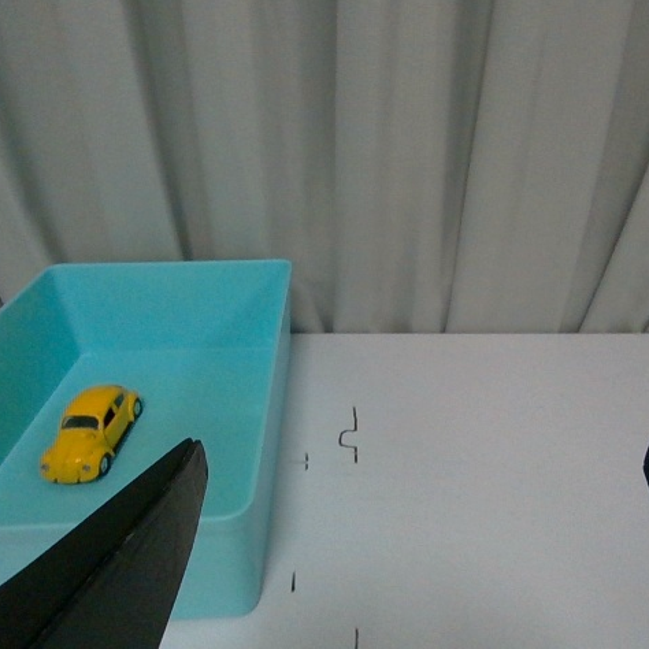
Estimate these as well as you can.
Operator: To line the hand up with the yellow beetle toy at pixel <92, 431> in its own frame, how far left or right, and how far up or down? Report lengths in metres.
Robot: 0.219 m left, 0.207 m down
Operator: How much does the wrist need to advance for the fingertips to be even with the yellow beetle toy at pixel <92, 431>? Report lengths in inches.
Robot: about 9.6 in
